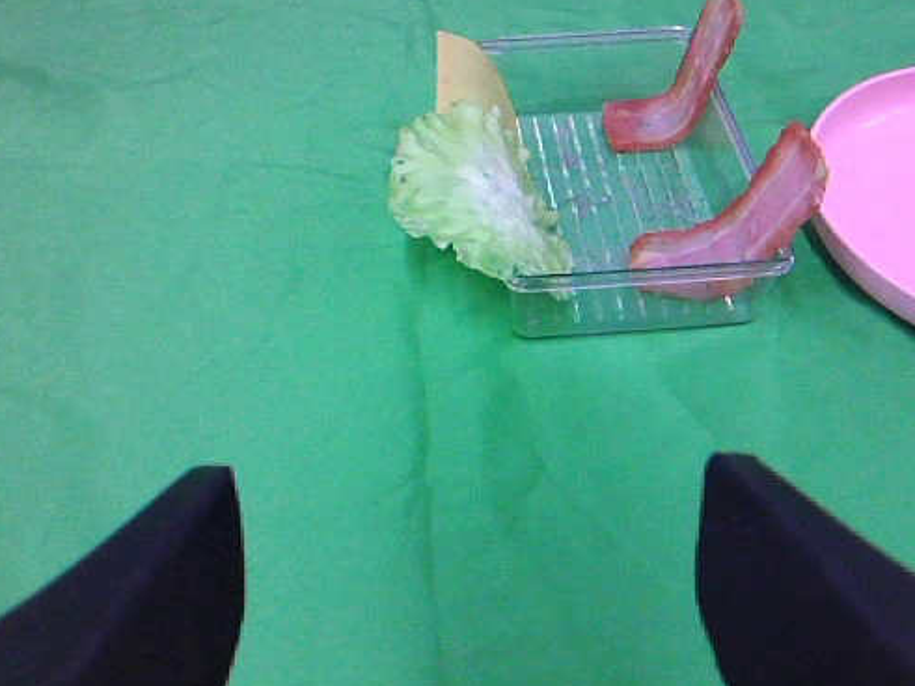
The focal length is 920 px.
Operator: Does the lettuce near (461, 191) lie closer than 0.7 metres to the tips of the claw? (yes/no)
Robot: Yes
